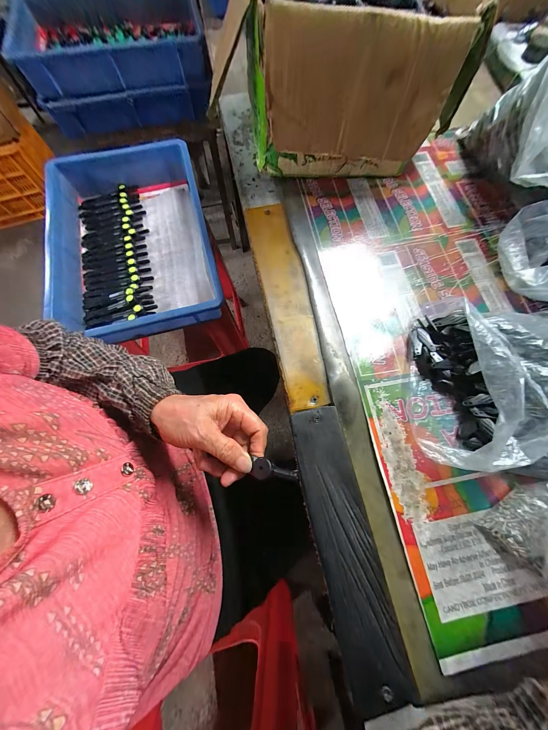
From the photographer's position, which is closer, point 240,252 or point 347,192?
point 347,192

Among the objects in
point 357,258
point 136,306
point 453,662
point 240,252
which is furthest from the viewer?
point 240,252

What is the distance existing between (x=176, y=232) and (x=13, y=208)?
1441mm

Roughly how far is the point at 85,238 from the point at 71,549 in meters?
0.640

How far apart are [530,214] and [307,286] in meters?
0.287

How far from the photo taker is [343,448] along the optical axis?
0.229 metres

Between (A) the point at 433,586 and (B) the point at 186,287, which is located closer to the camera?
(A) the point at 433,586

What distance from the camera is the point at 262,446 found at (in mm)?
235

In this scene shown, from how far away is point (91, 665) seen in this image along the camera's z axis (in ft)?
0.468

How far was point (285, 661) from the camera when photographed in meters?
0.525

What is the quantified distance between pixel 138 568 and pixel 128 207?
0.693m

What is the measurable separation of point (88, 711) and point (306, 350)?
284mm

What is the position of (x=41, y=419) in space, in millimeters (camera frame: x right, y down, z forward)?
(-185, 44, 188)

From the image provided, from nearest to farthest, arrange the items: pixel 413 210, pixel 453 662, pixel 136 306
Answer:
pixel 453 662 < pixel 413 210 < pixel 136 306

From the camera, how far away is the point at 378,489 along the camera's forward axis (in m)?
0.228

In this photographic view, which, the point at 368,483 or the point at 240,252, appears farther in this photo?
the point at 240,252

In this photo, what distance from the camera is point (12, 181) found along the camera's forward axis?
116.3cm

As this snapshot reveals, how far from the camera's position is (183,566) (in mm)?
258

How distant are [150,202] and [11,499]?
664 millimetres

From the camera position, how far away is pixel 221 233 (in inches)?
43.88

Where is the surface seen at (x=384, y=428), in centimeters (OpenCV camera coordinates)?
(11.5, 6.6, 24.4)

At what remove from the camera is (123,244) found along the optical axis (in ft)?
1.719

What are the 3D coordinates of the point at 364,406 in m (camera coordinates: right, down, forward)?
(0.094, 0.044, 0.247)
